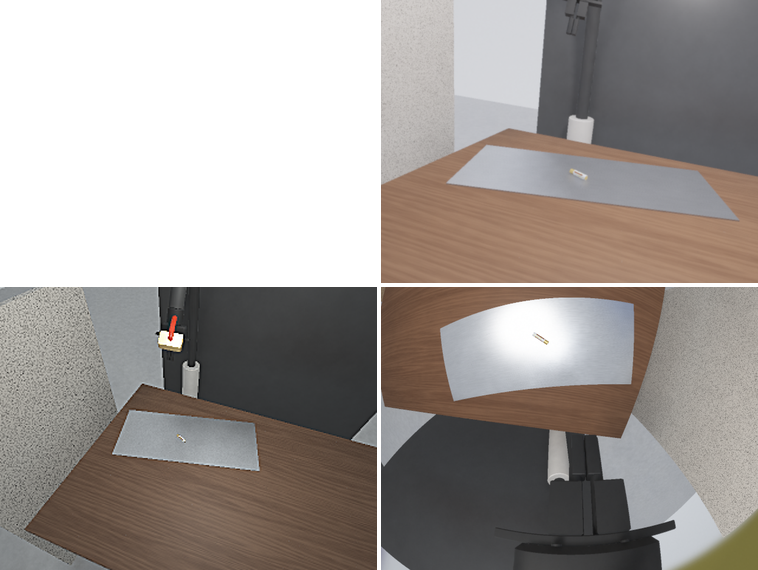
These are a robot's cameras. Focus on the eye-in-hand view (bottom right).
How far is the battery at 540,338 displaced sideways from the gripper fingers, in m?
0.081 meters to the left.

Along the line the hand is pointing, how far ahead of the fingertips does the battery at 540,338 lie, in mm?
286 millimeters forward.

